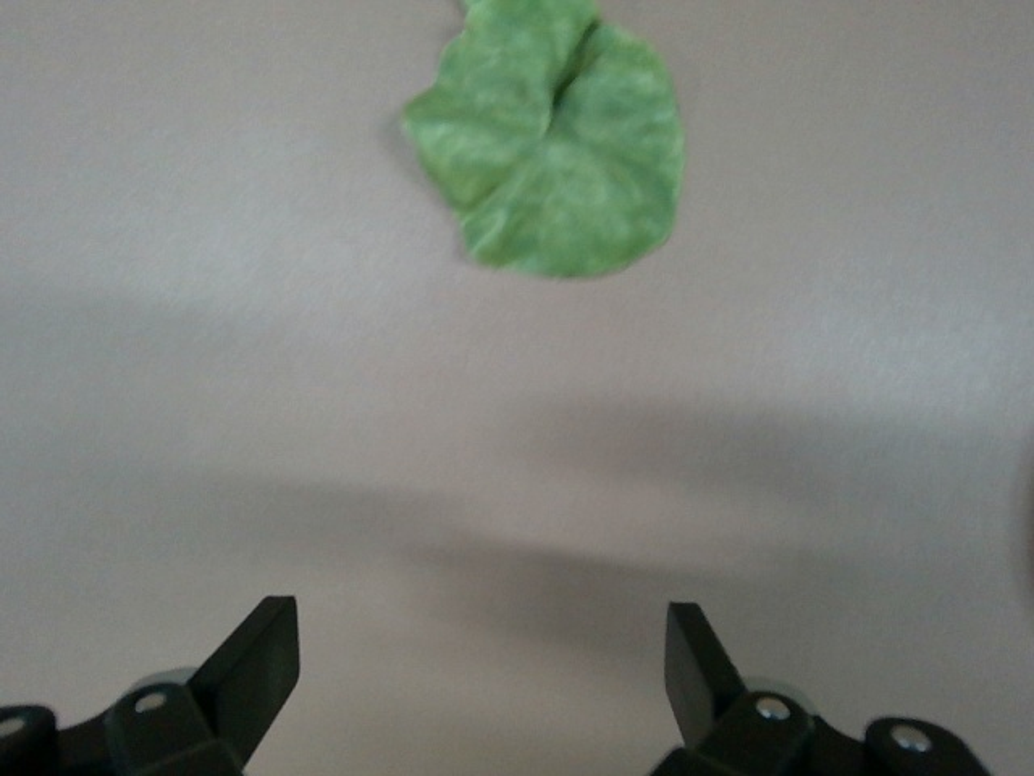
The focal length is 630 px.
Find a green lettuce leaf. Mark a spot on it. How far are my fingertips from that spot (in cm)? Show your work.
Where the fingertips would meet: pixel (482, 631), depth: about 16.4 cm
Green lettuce leaf: pixel (543, 130), depth: about 23.7 cm
Forward = object depth - fingertip depth = 23.7 - 16.4 = 7.3 cm
Right of the fingertips: about 1.8 cm
Down from the fingertips: about -16.3 cm
Total distance = sqrt(forward^2 + right^2 + down^2) = sqrt(7.3^2 + 1.8^2 + (-16.3)^2) = 18.0 cm
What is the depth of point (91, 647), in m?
0.269
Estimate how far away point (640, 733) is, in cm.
27.0
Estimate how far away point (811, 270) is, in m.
0.252
